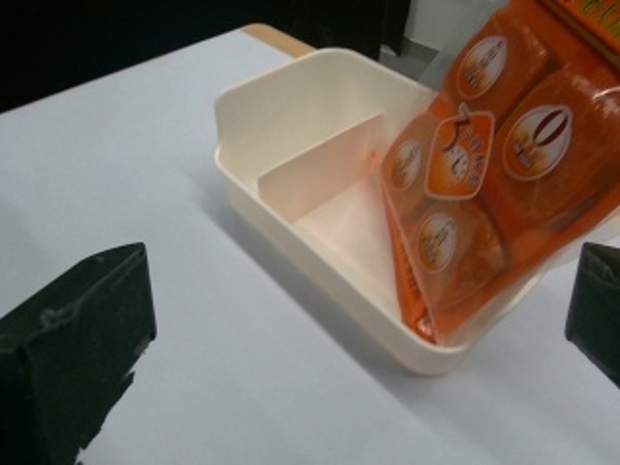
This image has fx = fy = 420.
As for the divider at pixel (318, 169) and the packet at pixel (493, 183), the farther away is the divider.
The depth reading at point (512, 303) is 213 millimetres.
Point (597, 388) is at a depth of 249 millimetres.
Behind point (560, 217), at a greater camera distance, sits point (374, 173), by 181 millimetres.
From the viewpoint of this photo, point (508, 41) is 224 millimetres away.
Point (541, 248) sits 197 millimetres from the camera.
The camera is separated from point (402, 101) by 323 millimetres.
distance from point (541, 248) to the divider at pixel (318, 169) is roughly 171 millimetres
